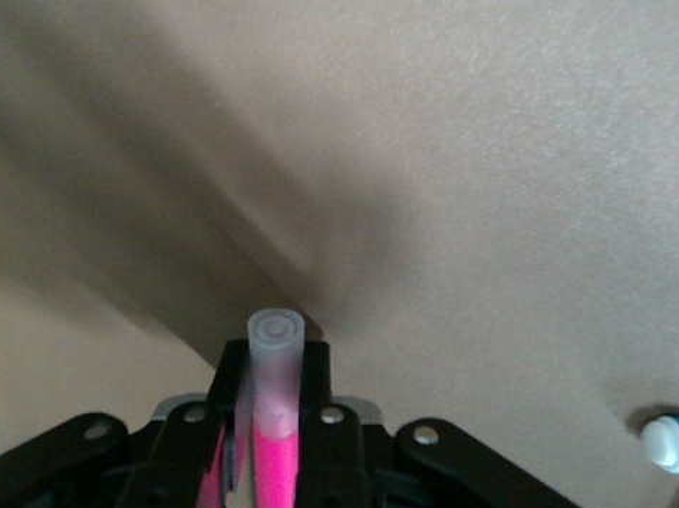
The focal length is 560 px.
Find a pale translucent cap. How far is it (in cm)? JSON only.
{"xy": [276, 327], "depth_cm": 14.5}
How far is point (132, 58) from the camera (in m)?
0.12
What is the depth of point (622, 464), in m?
0.17
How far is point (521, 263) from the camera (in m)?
0.14
